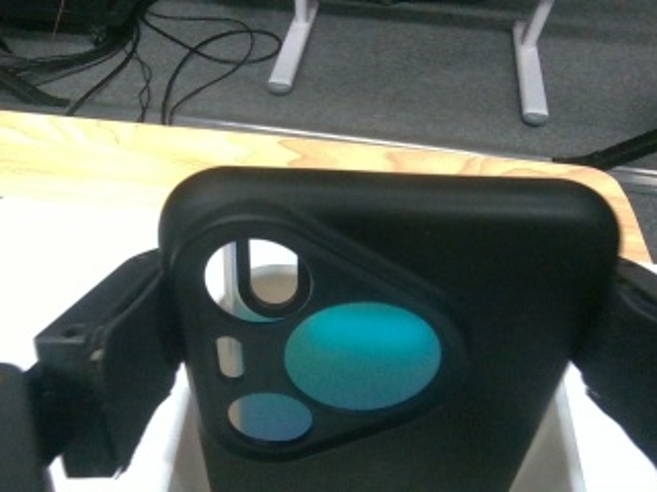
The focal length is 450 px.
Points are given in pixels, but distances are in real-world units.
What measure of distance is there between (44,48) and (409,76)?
1.143 m

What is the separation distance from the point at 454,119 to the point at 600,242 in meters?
1.311

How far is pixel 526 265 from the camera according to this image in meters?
0.075

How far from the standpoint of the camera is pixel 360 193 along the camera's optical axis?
2.85 inches

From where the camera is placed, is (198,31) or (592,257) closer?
(592,257)

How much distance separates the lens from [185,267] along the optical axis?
0.076 metres

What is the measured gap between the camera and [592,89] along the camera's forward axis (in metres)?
1.395

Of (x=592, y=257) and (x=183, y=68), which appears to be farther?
(x=183, y=68)

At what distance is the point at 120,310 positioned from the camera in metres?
0.071

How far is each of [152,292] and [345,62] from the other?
1480mm

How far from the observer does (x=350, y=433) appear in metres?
0.094

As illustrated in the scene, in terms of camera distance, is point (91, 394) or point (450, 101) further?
point (450, 101)

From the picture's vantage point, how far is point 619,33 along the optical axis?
157.6 cm

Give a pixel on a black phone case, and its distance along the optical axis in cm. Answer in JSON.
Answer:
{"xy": [387, 308], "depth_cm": 7.9}

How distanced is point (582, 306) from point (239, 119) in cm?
127.5

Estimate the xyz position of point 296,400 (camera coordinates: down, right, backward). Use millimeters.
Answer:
(32, -6, -91)

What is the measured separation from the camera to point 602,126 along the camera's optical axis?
130.5 centimetres

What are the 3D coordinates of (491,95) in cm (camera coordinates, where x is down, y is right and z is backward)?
(-46.2, 49.9, -136.0)
